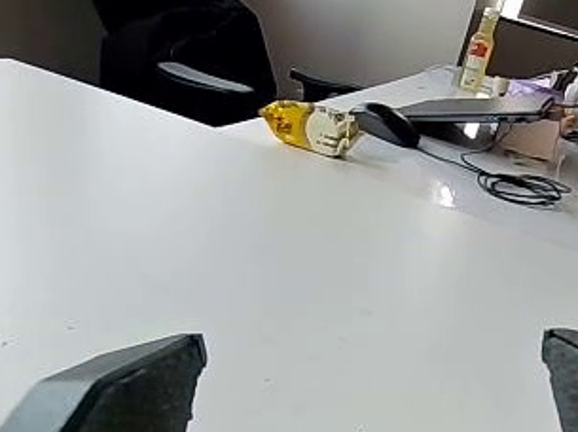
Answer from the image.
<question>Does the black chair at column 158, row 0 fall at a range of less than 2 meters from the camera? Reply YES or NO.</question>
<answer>YES</answer>
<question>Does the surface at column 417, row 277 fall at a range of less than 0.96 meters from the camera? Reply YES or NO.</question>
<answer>YES</answer>
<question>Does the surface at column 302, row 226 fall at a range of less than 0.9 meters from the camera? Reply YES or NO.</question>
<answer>YES</answer>
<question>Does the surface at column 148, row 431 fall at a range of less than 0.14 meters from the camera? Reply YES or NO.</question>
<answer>YES</answer>
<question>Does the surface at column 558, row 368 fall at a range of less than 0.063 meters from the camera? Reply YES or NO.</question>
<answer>NO</answer>
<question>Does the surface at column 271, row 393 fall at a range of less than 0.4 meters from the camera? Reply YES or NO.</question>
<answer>YES</answer>
